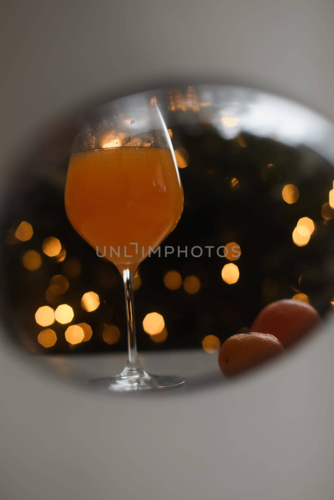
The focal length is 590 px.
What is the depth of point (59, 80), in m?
0.359
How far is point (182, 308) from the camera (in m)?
0.647
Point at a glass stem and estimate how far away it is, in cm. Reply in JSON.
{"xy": [131, 325], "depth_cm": 47.3}
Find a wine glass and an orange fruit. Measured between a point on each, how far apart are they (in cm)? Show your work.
Wine glass: pixel (125, 204), depth ≈ 46.2 cm
Orange fruit: pixel (286, 320), depth ≈ 49.1 cm
Gap in the image plane ≈ 16.2 cm
Depth gap = 49.1 - 46.2 = 2.9 cm
Distance = sqrt(gap in the image plane^2 + depth gap^2) = sqrt(16.2^2 + 2.9^2) = 16.5 cm
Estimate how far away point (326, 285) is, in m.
0.647
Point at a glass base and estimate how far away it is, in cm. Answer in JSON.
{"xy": [136, 381], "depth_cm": 43.6}
